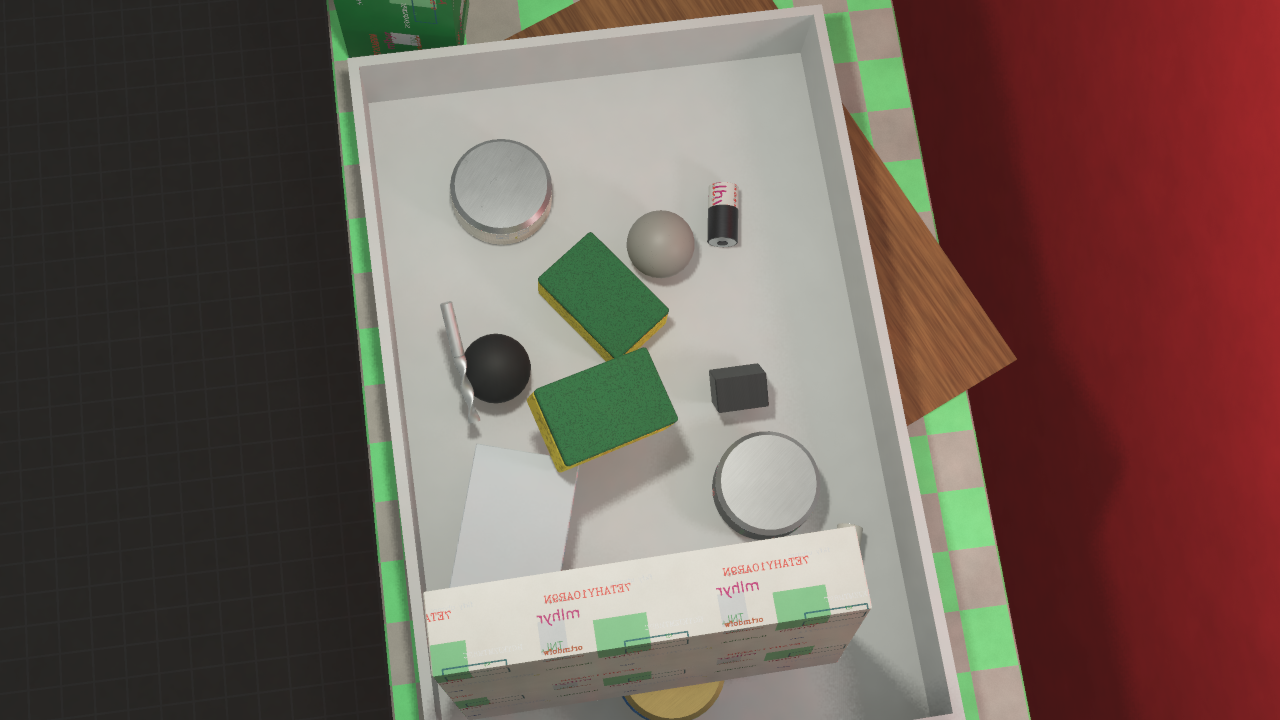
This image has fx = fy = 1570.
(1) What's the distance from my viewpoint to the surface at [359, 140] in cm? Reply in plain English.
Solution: About 127 cm from the camera.
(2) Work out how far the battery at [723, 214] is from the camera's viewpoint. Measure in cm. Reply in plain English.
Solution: I'd say 132 cm.
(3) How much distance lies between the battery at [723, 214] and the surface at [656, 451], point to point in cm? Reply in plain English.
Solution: Around 21 cm, point to point.
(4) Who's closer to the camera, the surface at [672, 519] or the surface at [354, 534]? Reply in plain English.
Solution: The surface at [672, 519].
